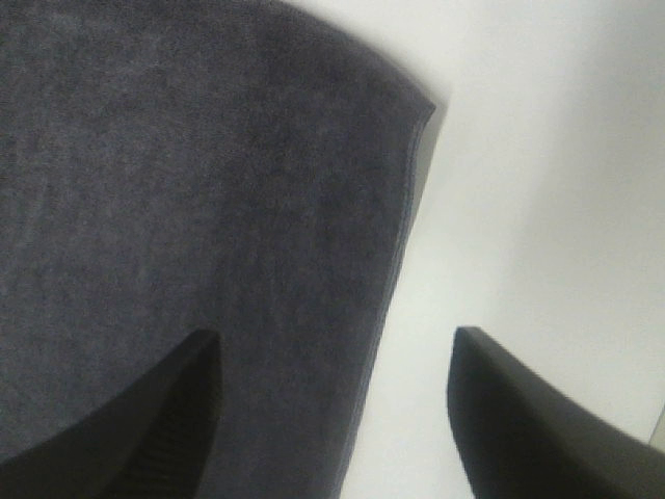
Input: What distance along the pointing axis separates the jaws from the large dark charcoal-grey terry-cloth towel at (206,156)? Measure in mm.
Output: 186 mm
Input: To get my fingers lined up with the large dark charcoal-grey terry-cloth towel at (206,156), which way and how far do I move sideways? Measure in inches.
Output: 2.6 in left
